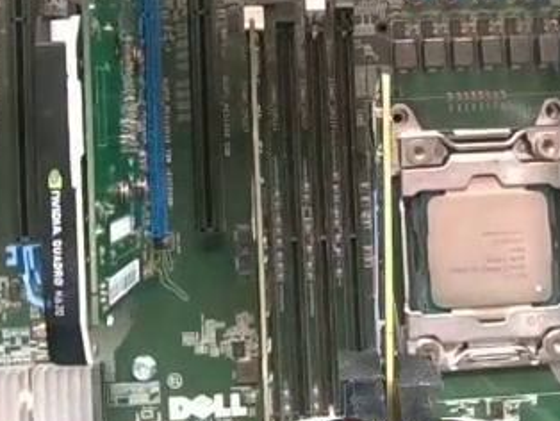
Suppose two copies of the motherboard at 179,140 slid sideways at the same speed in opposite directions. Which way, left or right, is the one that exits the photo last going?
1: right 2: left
1

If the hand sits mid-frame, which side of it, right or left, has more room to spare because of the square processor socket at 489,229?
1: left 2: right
1

